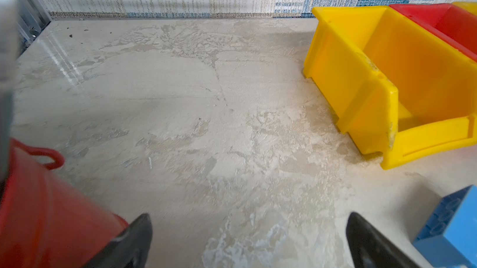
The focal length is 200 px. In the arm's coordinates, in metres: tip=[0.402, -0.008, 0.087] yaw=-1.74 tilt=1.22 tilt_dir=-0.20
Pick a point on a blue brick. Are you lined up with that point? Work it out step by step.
Blue brick: pixel (450, 242)
Where the gripper would land if it went straight down: (242, 250)
Error right in the picture ≈ 0.149 m
Error up in the picture ≈ 0.003 m
Picture right, in the arm's axes = (cos(yaw), sin(yaw)) = (cos(-1.74), sin(-1.74)) = (-0.168, -0.986)
Picture up, in the arm's axes = (-sin(yaw), cos(yaw)) = (0.986, -0.168)
Move = error right × picture right + error up × picture up = 0.149 × (-0.168, -0.986) + 0.003 × (0.986, -0.168) = (-0.022, -0.147) m
Target = tip + move = (0.402, -0.008) + (-0.022, -0.147) = (0.380, -0.155) m
Distance to move = √((-0.022)² + (-0.147)²) = 0.149 m
Lined up (within 0.02 m)? 0.149 ≥ 0.02, so no
